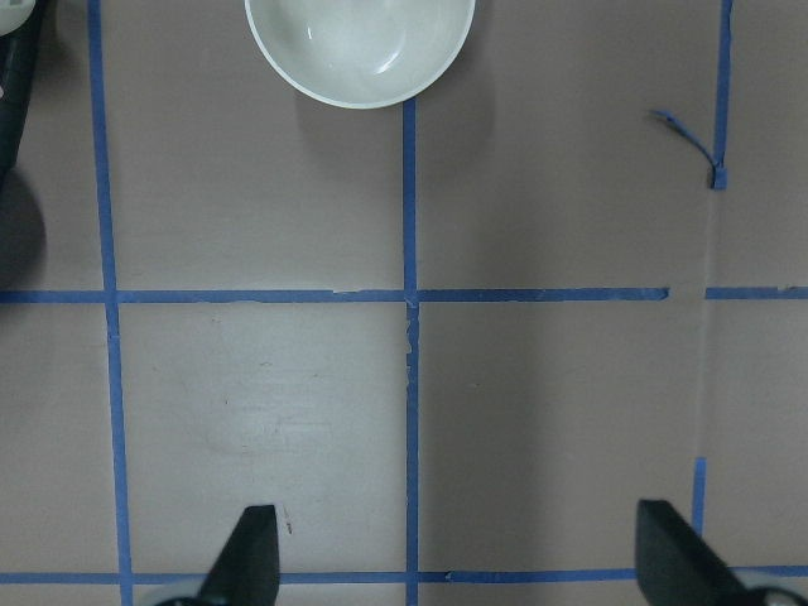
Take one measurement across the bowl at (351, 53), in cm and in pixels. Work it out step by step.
Actual size ≈ 12.6 cm
Edges: (263, 54), (457, 54)
Size in the image = 457 - 263 = 194 px
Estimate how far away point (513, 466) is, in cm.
48.4
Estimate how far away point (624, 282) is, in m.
0.467
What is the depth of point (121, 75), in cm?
44.3
